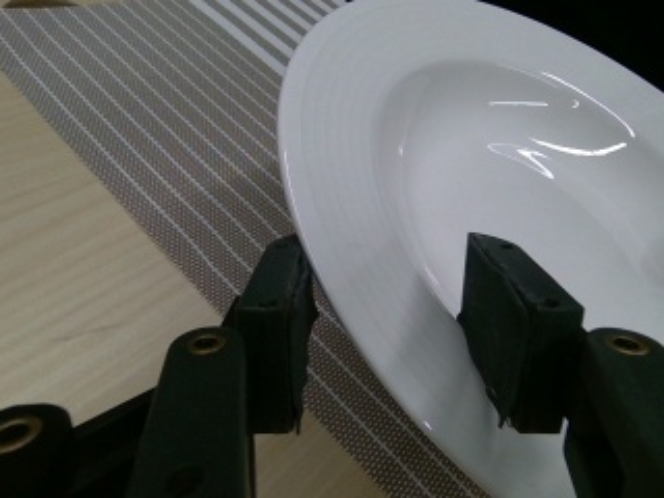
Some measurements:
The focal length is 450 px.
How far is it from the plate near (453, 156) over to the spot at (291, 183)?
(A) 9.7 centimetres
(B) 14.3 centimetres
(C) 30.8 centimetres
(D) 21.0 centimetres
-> A
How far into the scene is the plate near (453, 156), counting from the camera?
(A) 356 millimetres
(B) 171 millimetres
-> B
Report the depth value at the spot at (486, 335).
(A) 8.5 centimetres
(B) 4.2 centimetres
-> A
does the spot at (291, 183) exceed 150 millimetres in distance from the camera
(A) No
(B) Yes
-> A
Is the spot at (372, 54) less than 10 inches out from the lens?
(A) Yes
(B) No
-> A
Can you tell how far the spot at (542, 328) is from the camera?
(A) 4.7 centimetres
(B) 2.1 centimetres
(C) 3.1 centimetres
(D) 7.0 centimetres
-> D
